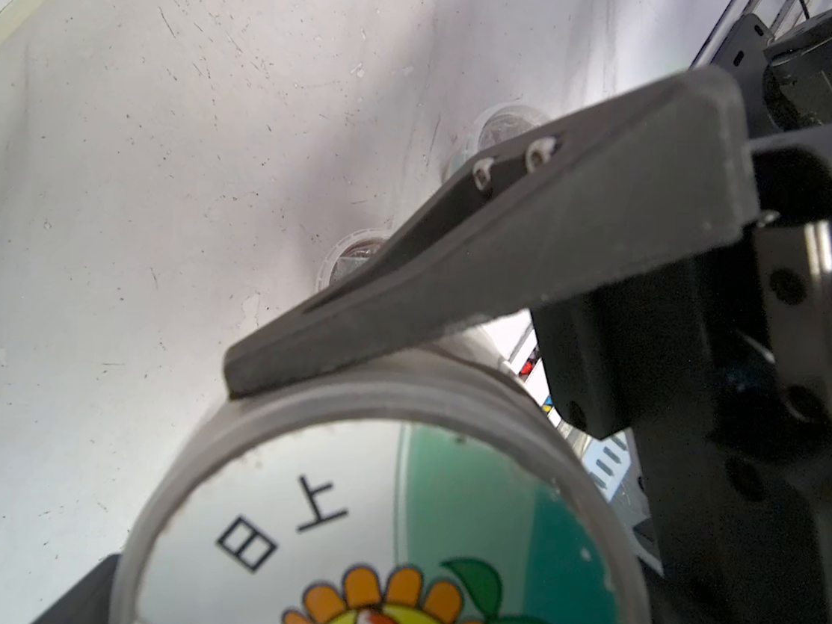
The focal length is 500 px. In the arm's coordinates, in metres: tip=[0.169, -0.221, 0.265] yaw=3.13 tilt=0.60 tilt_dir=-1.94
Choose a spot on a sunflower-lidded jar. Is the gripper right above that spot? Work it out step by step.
Sunflower-lidded jar: pixel (383, 583)
Where the gripper would land: (379, 583)
Error right in the image ~ -0.004 m
Error up in the image ~ 0.009 m
Image right, in the arm's axes = (cos(yaw), sin(yaw)) = (cos(3.13), sin(3.13)) = (-1.000, 0.012)
Image up, in the arm's axes = (-sin(yaw), cos(yaw)) = (-0.012, -1.000)
Move = error right * image right + error up * image up = -0.004 * (-1.000, 0.012) + 0.009 * (-0.012, -1.000) = (0.004, -0.009) m
New position = tip + move = (0.169, -0.221) + (0.004, -0.009) = (0.173, -0.230) m
Distance to move = sqrt(0.004**2 + (-0.009)**2) = 0.010 m
Lined up (within 0.02 m)? 0.010 < 0.02, so yes
